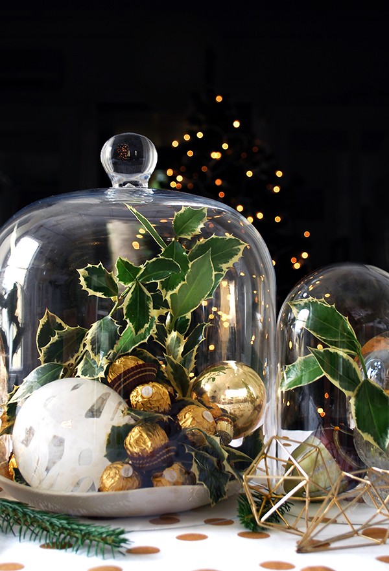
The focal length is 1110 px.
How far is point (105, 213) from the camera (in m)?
0.816
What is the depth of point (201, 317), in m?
0.813
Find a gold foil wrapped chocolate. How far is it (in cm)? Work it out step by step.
Pixel: (149, 447)
Endpoints: (128, 432), (171, 462)
Span in pixels = √((171 − 128)² + (462 − 432)²) = 52 px
Physical span ≈ 3.5 cm
Depth = focal length × physical span / span in pixels = 1110 × 3.5 / 52 = 74.7 cm
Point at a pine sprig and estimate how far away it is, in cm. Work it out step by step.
Pixel: (259, 503)
Endpoints: (238, 512), (289, 511)
Span in pixels = √((289 − 238)² + (512 − 511)²) = 51 px
Physical span ≈ 3.4 cm
Depth = focal length × physical span / span in pixels = 1110 × 3.4 / 51 = 74.0 cm
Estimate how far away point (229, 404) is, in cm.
79.0
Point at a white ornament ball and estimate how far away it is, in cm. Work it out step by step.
Pixel: (67, 434)
Endpoints: (33, 487), (99, 382)
Span in pixels = √((99 − 33)² + (487 − 382)²) = 124 px
Physical span ≈ 8.4 cm
Depth = focal length × physical span / span in pixels = 1110 × 8.4 / 124 = 75.2 cm
